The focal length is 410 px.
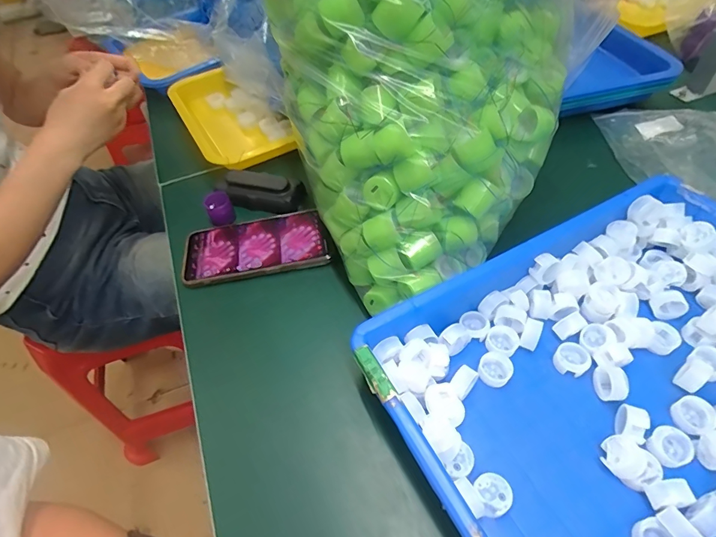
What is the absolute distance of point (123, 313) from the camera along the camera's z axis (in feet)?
2.08

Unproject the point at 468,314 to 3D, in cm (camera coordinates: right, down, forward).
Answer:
(10.3, 4.3, 38.1)

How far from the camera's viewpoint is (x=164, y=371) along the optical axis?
1.16 m

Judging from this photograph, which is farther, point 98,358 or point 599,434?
point 98,358

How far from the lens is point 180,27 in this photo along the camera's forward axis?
0.72m

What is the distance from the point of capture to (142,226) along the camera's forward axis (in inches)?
27.83

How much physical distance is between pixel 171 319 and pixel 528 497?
0.57 m

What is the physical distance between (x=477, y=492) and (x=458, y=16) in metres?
0.35

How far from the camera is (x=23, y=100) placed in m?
0.64

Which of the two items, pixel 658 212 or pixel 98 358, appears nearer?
pixel 658 212

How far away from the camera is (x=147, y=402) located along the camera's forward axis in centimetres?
109.7

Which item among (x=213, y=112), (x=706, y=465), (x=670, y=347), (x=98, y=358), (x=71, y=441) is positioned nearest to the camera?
(x=706, y=465)

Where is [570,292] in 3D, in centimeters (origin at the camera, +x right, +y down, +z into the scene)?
(19.5, 2.2, 37.7)

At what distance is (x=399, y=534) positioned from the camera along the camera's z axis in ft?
0.94

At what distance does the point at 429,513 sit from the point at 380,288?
0.18 m

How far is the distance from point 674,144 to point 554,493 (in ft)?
1.52

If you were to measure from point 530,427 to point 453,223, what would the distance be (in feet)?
0.58

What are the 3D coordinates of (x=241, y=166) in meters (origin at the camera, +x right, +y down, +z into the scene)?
(-0.148, -0.131, 0.525)

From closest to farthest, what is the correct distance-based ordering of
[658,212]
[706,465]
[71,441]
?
[706,465] → [658,212] → [71,441]

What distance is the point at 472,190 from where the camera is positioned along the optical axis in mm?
348

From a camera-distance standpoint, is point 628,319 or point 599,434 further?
point 628,319

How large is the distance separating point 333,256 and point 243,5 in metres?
0.45

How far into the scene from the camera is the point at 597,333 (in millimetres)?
363
